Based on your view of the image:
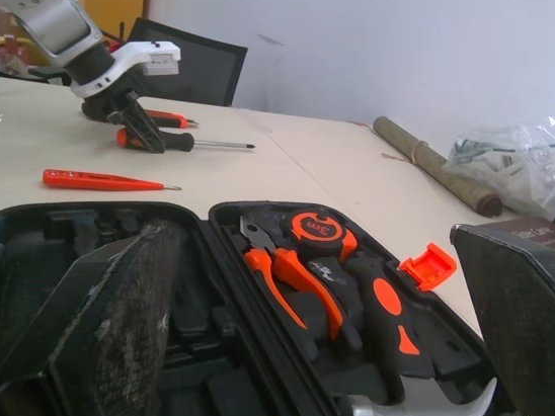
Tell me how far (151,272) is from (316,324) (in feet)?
0.615

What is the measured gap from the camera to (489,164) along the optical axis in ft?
1.862

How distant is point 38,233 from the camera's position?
0.276 metres

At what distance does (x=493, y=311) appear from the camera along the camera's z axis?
0.080 metres

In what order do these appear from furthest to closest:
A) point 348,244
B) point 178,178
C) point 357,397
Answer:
point 178,178 → point 348,244 → point 357,397

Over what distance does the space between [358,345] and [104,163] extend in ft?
1.050

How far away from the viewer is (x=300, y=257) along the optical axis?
316 millimetres

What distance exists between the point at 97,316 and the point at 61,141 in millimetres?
446

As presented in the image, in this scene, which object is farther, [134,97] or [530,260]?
[134,97]

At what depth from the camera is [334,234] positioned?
33.8cm

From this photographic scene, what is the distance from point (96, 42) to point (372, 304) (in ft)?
1.178

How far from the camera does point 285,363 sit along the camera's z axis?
20.8 centimetres

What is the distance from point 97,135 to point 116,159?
71 mm

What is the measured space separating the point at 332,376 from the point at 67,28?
38.1cm

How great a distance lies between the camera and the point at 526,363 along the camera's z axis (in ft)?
0.228

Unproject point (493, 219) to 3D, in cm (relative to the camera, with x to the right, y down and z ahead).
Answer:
(31.3, 1.6, 56.3)

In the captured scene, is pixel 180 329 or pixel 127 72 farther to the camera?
pixel 127 72

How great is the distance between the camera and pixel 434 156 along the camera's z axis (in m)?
0.671

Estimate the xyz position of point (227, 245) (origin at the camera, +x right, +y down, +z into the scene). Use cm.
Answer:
(-3.7, 2.7, 29.0)

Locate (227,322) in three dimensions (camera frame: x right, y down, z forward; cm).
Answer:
(-2.9, 6.5, 22.7)

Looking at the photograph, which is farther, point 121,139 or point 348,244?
point 121,139

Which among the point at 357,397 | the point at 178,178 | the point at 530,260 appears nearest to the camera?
the point at 530,260

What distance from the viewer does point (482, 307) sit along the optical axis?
0.085 m
